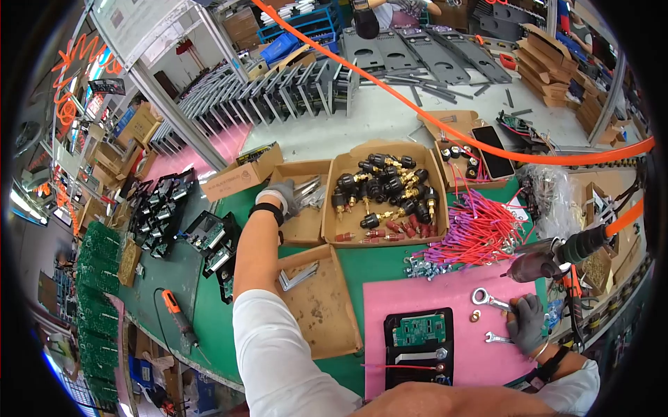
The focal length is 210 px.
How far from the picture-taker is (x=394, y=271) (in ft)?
1.319

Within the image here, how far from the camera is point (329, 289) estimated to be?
0.422m

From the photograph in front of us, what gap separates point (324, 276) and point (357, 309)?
10.1cm

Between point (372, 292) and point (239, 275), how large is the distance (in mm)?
254

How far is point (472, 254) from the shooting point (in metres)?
0.360

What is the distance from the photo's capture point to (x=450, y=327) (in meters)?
0.282

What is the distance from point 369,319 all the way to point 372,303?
35 mm

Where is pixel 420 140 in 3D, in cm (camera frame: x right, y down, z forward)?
(24.1, -18.0, 55.7)

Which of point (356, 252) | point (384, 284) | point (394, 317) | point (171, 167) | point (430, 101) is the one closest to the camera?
point (394, 317)

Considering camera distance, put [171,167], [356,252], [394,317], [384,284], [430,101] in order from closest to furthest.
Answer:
[394,317], [384,284], [356,252], [430,101], [171,167]

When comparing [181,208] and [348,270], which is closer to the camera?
[348,270]

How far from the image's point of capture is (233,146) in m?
0.922

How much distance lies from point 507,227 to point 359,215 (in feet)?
1.122

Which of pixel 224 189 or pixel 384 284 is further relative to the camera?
pixel 224 189

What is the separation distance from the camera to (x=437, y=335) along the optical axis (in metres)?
0.287

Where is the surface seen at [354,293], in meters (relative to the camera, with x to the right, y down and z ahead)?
(0.037, 0.182, 0.405)

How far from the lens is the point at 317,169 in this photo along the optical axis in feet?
1.773

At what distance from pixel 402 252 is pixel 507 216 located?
256mm

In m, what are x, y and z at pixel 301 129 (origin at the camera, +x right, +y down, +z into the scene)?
(-0.122, -0.266, 0.719)

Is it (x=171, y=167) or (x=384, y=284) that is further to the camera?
(x=171, y=167)

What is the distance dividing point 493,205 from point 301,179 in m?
0.487

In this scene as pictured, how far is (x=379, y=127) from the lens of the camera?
24.80 inches

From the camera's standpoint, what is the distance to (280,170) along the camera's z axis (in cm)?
58.2
